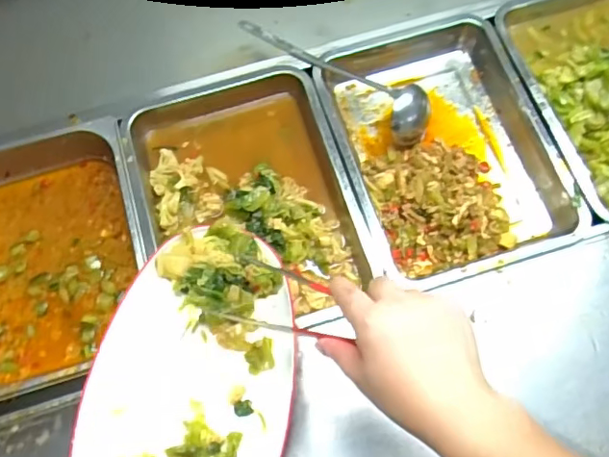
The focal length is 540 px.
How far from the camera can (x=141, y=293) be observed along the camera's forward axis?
0.533 meters

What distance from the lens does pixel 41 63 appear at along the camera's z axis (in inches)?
33.45

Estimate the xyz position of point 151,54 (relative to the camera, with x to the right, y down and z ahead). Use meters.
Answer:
(-0.242, -0.276, 0.857)

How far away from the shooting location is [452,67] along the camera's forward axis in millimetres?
755

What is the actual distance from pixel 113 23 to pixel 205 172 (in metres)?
0.320

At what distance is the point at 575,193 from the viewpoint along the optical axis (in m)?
0.653

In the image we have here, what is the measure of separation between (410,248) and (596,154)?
27.0cm

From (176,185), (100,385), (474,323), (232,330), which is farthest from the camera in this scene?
(176,185)

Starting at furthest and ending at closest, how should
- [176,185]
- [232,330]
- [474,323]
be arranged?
[176,185] > [474,323] > [232,330]

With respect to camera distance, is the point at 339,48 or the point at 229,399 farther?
the point at 339,48

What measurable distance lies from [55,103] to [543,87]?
72.5cm

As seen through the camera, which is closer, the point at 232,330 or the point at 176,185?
the point at 232,330

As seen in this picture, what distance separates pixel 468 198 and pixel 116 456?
1.536 feet

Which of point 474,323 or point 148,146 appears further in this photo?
point 148,146

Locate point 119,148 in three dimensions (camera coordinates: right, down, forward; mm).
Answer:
(-233, -101, 683)

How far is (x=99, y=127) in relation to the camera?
68.8 centimetres

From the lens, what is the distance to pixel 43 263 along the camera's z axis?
2.293 feet

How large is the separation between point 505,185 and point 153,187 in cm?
45.8

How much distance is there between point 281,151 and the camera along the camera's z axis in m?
0.732

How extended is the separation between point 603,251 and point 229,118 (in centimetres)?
49.8

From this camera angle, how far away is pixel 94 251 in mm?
701

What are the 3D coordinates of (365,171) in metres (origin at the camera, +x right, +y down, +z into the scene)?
(0.079, -0.074, 0.704)

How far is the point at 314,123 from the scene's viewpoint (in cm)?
72.0
